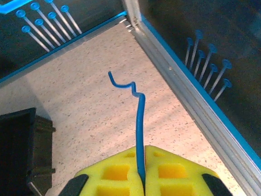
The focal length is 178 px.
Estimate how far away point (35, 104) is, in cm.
45.4
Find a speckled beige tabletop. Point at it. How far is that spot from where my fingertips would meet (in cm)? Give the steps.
Where the fingertips would meet: pixel (144, 154), depth ≈ 9.3 cm
Speckled beige tabletop: pixel (100, 109), depth ≈ 42.3 cm
Ahead = object depth - fingertip depth = 42.3 - 9.3 = 33.0 cm
Right of the fingertips ≈ -10.0 cm
Down from the fingertips ≈ 1.6 cm
Straight-line distance = √(ahead² + right² + down²) = √(33.0² + (-10.0)² + 1.6²) = 34.5 cm
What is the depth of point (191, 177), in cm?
6.1
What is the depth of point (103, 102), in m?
0.430
